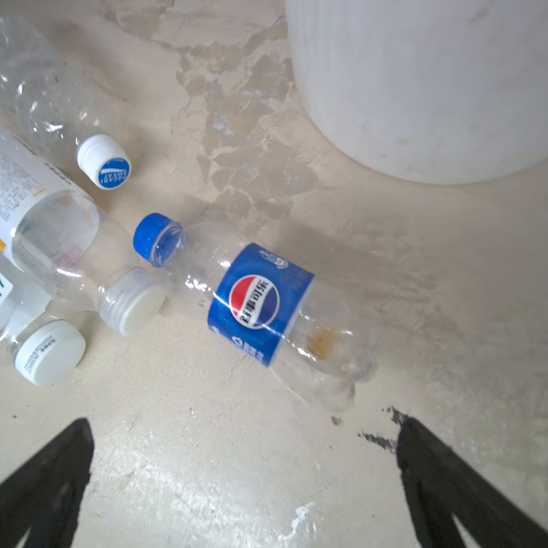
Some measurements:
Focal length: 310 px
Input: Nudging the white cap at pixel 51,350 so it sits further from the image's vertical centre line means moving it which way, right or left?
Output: left
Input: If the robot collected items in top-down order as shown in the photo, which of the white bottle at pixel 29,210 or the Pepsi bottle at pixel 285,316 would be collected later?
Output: the Pepsi bottle
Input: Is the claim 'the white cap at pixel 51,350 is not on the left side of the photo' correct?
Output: no
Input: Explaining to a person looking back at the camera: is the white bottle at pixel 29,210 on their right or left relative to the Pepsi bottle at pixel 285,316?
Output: right
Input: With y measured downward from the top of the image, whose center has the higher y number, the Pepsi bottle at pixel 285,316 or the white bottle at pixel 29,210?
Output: the Pepsi bottle
